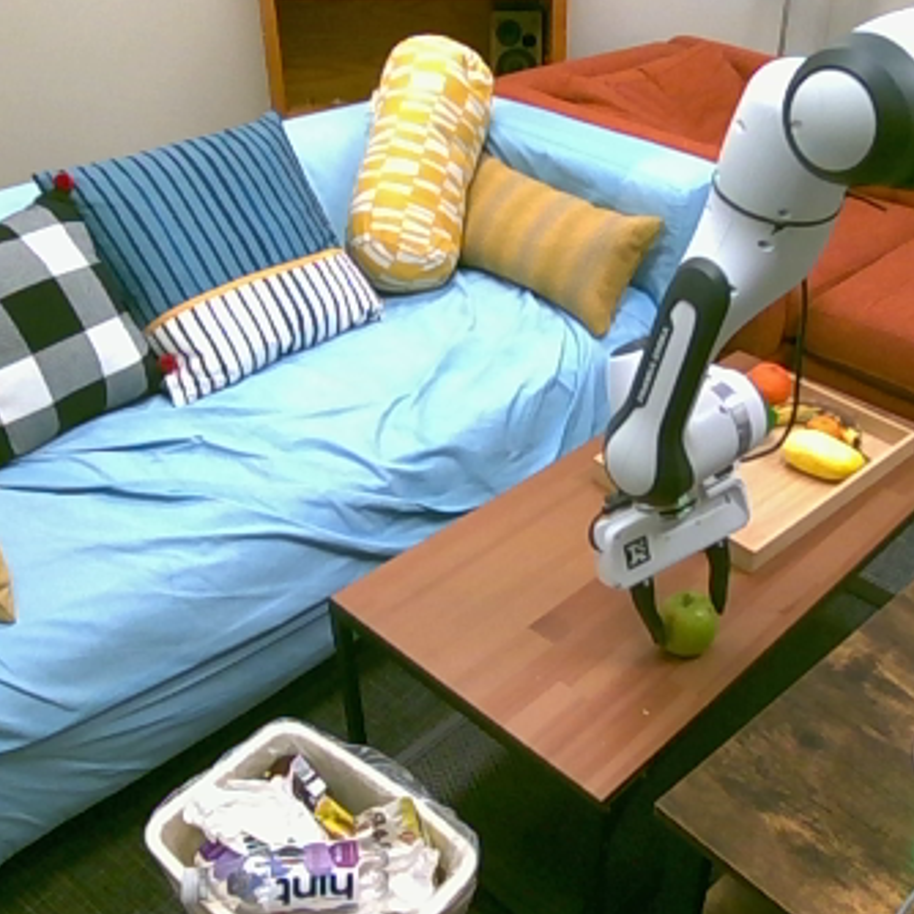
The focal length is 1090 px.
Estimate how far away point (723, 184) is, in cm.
92.9
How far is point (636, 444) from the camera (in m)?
1.019
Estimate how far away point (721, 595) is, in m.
1.269
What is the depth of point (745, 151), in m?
0.886
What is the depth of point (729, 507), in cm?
123.8
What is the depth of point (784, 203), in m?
0.886
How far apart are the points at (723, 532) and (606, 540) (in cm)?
15.9
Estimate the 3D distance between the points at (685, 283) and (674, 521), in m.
0.343
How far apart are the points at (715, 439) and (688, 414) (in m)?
0.067
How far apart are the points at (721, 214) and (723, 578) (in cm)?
48.6
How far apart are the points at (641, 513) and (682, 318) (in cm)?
28.9
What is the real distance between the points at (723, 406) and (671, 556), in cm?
22.1
